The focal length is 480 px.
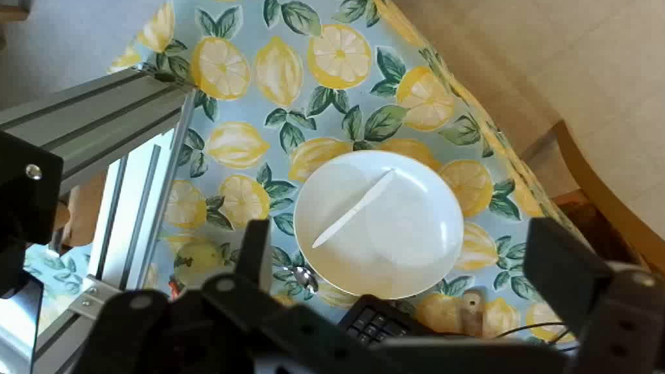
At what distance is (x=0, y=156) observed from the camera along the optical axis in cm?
37.1

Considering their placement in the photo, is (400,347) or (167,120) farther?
(167,120)

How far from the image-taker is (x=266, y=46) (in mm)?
566

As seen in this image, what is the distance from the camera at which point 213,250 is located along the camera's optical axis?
26.25 inches

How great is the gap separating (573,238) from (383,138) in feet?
1.50

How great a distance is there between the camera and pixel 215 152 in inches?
25.22

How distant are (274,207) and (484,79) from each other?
2.755 feet

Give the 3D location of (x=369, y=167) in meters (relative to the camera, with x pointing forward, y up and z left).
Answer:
(0.600, 0.024, -0.046)

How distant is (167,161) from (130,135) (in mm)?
147

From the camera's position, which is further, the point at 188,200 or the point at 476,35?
the point at 476,35

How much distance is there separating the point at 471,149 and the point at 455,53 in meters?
0.76

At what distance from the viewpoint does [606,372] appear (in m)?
0.08

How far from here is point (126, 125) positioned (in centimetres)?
45.8

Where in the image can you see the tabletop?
(309,120)

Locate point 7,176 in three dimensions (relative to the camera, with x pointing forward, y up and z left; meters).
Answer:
(0.377, 0.009, 0.265)

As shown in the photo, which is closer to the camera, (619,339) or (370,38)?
(619,339)

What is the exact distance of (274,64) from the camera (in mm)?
574

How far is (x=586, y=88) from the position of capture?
1243 mm
